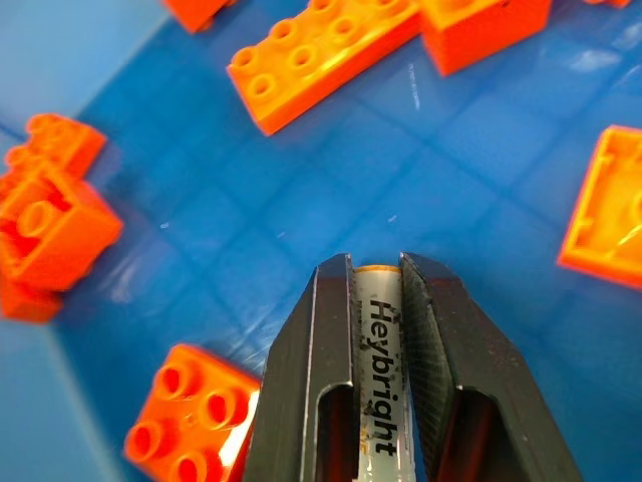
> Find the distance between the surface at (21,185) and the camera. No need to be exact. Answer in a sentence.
The camera is 14 centimetres from the surface at (21,185).
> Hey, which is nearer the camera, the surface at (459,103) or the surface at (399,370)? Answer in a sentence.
The surface at (399,370) is nearer the lens.
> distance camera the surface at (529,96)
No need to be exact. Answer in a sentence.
I'd estimate 12 centimetres.
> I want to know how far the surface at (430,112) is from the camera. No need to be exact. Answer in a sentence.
I'd estimate 13 centimetres.
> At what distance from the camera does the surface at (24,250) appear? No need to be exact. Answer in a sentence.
I'd say 14 centimetres.
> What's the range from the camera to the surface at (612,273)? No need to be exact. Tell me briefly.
Estimated at 9 centimetres.
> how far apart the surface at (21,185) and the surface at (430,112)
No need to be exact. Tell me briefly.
Around 15 centimetres, point to point.
